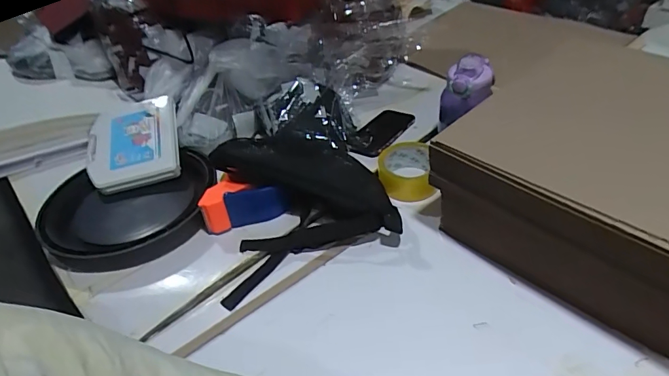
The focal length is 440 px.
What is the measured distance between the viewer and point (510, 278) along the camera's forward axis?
59.7 centimetres

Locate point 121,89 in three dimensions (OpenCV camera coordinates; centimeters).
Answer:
(-49.5, -22.9, 103.0)

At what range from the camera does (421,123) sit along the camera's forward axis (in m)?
0.843

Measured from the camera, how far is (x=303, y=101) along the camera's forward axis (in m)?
0.838

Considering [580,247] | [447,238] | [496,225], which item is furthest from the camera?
[447,238]

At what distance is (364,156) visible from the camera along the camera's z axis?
802 millimetres

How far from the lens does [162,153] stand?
794mm

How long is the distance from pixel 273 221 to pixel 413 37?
0.452 metres

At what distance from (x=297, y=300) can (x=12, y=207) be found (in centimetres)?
60.7

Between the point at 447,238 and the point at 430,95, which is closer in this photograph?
the point at 447,238

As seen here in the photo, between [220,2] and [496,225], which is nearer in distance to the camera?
[496,225]

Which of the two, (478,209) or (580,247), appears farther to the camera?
(478,209)

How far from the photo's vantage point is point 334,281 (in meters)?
0.629

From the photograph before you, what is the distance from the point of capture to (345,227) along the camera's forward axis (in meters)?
0.668

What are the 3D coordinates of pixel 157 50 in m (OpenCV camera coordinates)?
(-0.397, -0.309, 0.994)

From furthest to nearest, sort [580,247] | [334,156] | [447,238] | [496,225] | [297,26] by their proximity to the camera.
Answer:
[297,26] → [334,156] → [447,238] → [496,225] → [580,247]

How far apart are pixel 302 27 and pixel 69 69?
60.7cm

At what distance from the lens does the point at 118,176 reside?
0.779 metres

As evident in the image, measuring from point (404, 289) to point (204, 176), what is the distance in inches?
16.20

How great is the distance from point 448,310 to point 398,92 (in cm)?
56.3

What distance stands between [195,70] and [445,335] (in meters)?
0.693

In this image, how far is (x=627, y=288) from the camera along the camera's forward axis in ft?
1.590

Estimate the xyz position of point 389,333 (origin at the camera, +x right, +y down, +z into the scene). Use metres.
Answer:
(0.070, 0.187, 0.568)
